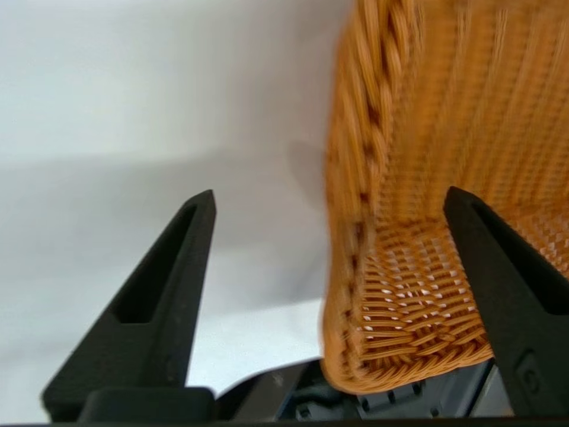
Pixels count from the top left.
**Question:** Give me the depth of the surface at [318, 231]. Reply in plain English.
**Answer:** The surface at [318, 231] has a depth from the camera of 22.9 cm.

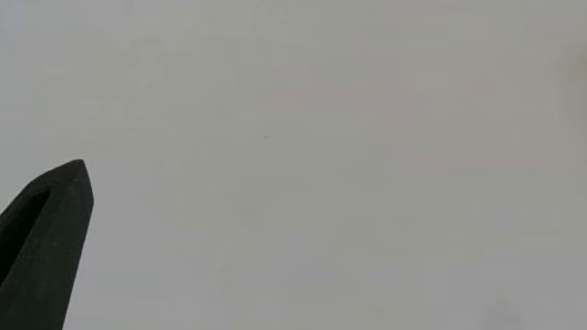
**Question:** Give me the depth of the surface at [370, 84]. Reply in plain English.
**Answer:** The surface at [370, 84] has a depth from the camera of 43.4 cm.

